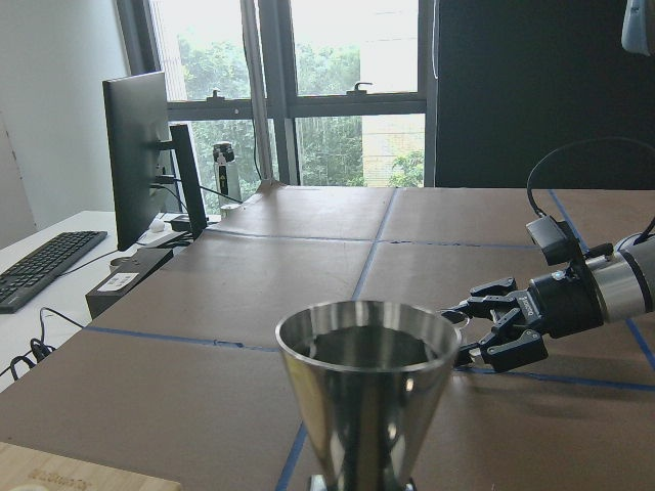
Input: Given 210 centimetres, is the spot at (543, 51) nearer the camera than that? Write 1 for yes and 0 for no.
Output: 1
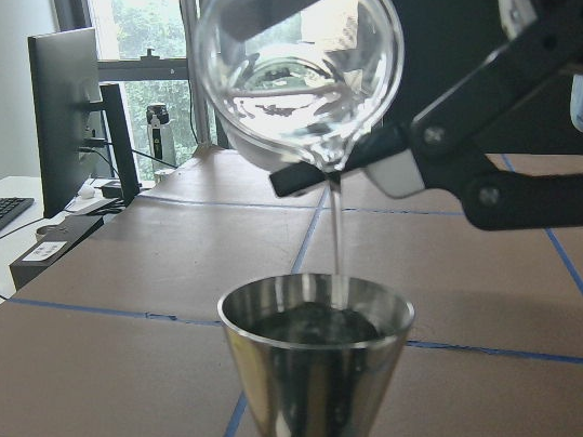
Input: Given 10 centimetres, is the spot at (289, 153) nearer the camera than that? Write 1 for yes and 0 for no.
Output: 0
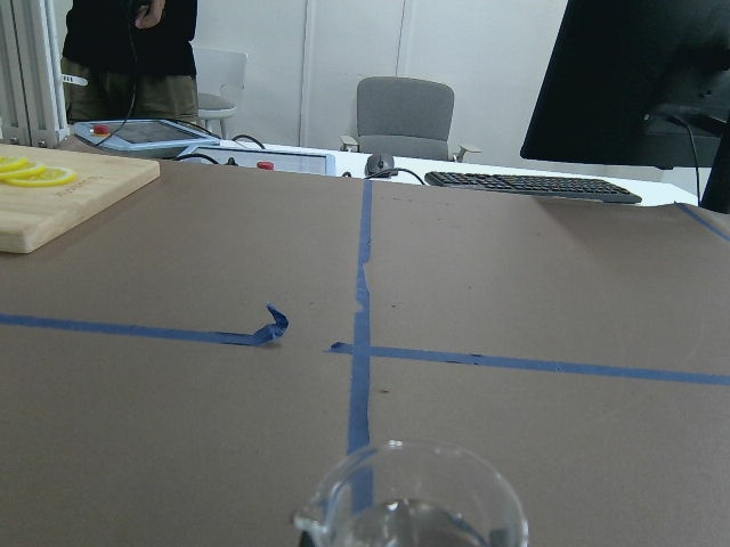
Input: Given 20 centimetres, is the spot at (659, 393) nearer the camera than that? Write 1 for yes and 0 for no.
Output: 0
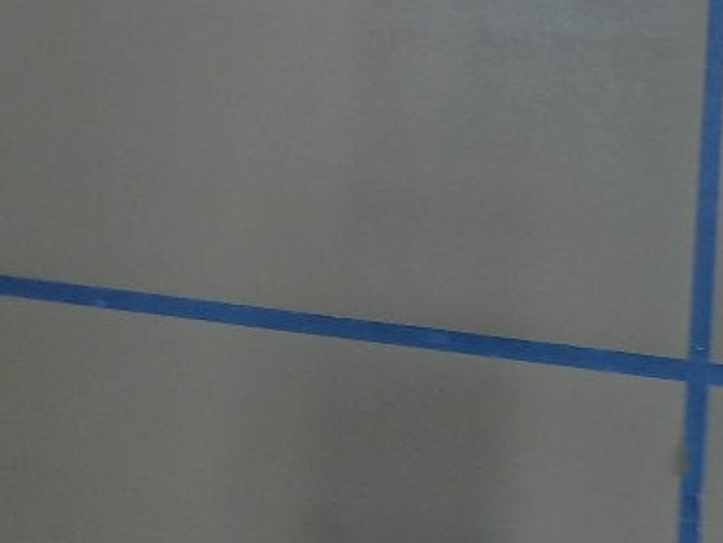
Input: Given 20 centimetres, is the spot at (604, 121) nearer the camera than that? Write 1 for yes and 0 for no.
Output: 0
